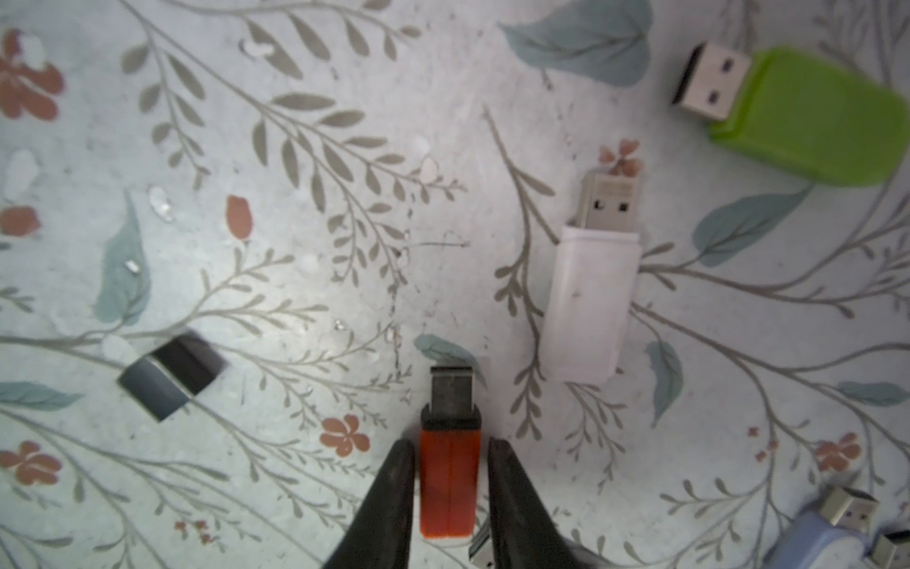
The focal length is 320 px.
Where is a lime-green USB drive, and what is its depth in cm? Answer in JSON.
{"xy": [807, 118], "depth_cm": 7.2}
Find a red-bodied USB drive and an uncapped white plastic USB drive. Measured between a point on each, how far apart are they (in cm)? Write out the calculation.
Red-bodied USB drive: at (450, 488), depth ≈ 9.3 cm
Uncapped white plastic USB drive: at (588, 306), depth ≈ 7.9 cm
Difference across the image ≈ 6.1 cm
Depth difference = 9.3 - 7.9 = 1.4 cm
Distance = √(difference across the image² + depth difference²) = √(6.1² + 1.4²) = 6.3 cm
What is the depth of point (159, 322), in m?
0.082
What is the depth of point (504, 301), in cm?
8.6
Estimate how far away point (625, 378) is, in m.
0.095
